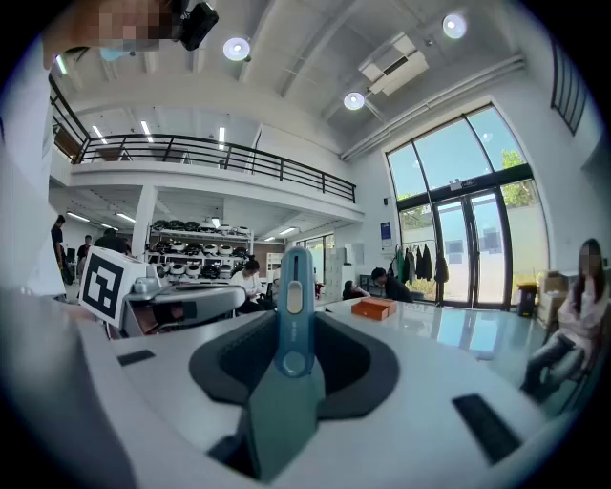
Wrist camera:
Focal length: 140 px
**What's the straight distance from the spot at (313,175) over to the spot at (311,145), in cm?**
About 121.9 cm, straight-line.

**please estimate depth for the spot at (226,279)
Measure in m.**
Roughly 2.458 m from the viewpoint.

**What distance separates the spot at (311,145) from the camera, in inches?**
Somewhere near 153.8 in.

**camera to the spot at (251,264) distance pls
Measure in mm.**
The camera is 1776 mm from the spot at (251,264).

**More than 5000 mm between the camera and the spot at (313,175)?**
No.

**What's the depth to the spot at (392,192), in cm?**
Around 338.5 cm.

